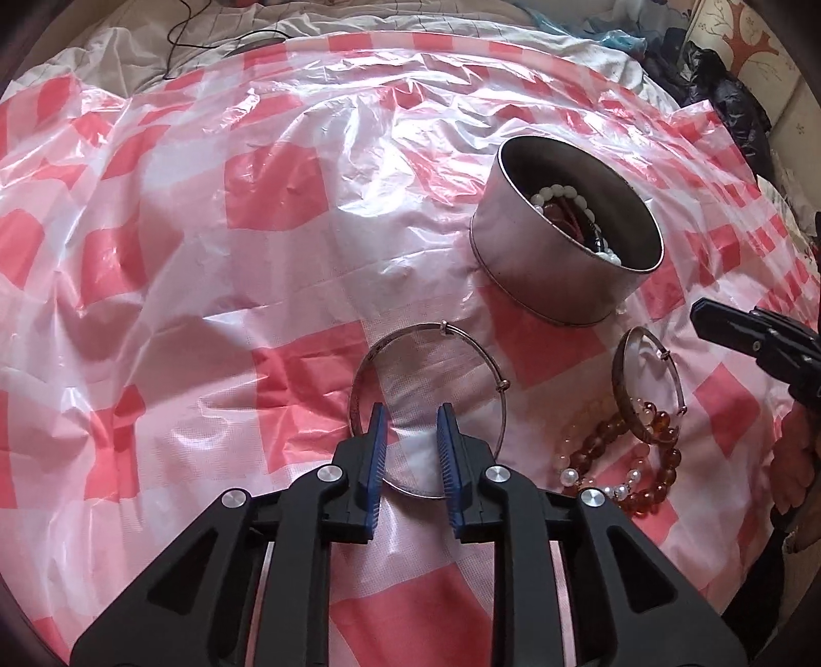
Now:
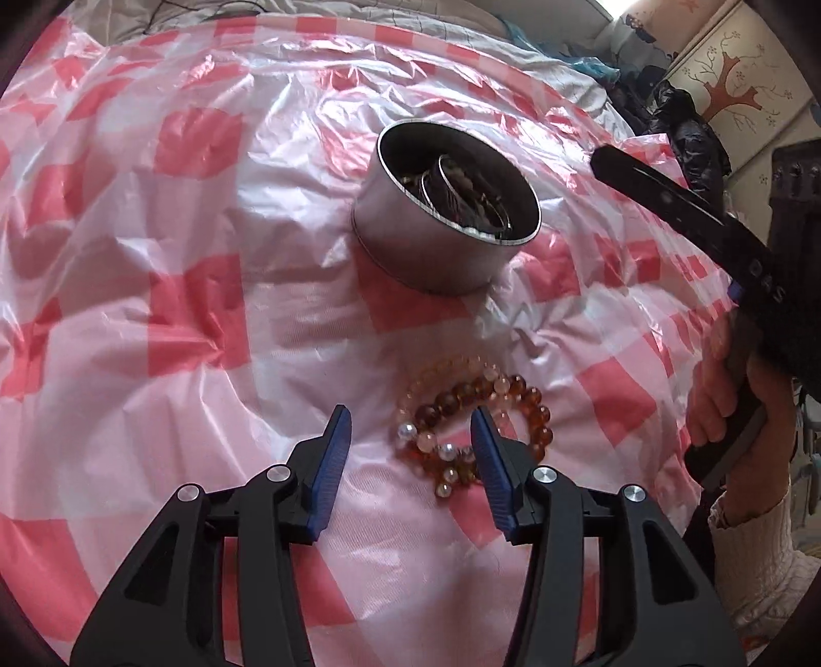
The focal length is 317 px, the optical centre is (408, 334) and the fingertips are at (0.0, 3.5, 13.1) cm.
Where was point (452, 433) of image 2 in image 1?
[597, 475]
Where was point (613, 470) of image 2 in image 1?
[726, 482]
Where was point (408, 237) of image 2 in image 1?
[547, 266]
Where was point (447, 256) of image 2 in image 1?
[586, 284]
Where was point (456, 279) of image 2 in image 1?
[593, 308]
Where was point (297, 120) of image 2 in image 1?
[377, 148]
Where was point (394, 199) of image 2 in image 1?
[531, 227]
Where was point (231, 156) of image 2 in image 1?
[317, 198]
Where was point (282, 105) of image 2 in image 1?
[357, 133]
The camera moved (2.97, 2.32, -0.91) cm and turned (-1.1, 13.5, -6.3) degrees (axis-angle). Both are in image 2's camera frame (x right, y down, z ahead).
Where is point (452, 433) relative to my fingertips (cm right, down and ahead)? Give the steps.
Same point in image 1: (597, 475)
Lens distortion: too large to triangulate
Depth by eye ≈ 13.9 cm
Right of the camera ≈ 2.0 cm
Down from the camera ≈ 4.5 cm
Offset = (right, down, depth) − fingertips = (2.0, 4.5, 13.9) − (0.0, 3.5, 13.1) = (2.0, 1.0, 0.8) cm
Between the fingers? maybe
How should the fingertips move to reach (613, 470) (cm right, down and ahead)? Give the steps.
Same point in image 1: (726, 482)
Lens distortion: too large to triangulate
Depth by eye ≈ 15.0 cm
Right of the camera ≈ 12.5 cm
Down from the camera ≈ 8.3 cm
Offset = (right, down, depth) − fingertips = (12.5, 8.3, 15.0) − (0.0, 3.5, 13.1) = (12.5, 4.8, 1.9) cm
Between the fingers? no
